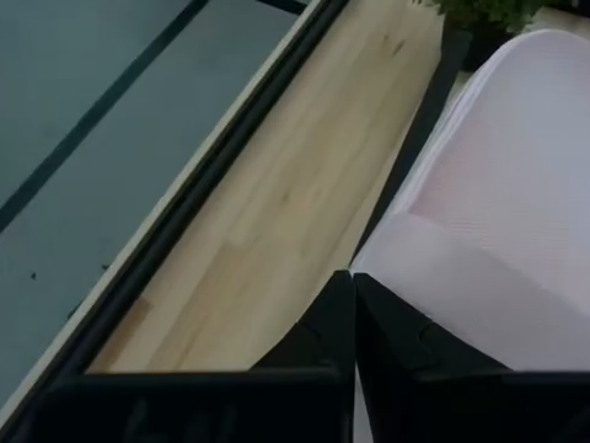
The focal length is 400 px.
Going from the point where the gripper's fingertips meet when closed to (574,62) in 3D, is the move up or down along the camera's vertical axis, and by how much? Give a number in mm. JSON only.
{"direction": "up", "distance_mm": 94}

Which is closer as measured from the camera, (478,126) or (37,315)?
(478,126)

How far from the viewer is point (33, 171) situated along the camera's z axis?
1.46m

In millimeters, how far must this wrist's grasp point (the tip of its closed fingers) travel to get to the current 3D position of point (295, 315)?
235

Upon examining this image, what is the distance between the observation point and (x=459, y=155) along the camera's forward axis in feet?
0.51

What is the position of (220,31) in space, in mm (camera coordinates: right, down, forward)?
(-309, -797, 1686)

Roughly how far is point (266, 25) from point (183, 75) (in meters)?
0.41

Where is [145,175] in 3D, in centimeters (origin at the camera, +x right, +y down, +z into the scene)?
(-51.7, -16.0, 141.2)

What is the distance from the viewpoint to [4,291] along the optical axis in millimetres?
1265

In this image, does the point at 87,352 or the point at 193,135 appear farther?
the point at 193,135

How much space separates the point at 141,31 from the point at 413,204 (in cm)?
190.7

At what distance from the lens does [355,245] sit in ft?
1.17

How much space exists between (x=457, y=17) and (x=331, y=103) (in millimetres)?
149

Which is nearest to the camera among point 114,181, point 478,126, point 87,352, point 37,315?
point 478,126

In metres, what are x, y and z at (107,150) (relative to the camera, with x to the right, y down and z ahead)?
(-0.675, -0.255, 1.470)

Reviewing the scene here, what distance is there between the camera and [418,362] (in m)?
0.06

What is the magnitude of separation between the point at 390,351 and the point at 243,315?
28.5 cm

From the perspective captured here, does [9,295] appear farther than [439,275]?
Yes

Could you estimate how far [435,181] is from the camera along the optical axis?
147 millimetres

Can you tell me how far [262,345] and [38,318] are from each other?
116.9 centimetres

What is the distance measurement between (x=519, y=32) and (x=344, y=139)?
6.86 inches

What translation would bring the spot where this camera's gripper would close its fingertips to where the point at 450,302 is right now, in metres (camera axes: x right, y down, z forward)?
(0.028, 0.003, 0.001)

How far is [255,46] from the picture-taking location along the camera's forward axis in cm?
163.1

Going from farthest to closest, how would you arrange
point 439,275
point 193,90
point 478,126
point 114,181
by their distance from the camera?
point 193,90 > point 114,181 > point 478,126 > point 439,275

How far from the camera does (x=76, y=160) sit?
1.46 metres

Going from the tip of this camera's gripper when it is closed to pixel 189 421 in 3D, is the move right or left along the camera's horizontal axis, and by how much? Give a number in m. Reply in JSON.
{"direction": "left", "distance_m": 0.026}

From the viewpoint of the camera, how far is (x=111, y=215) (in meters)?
1.35
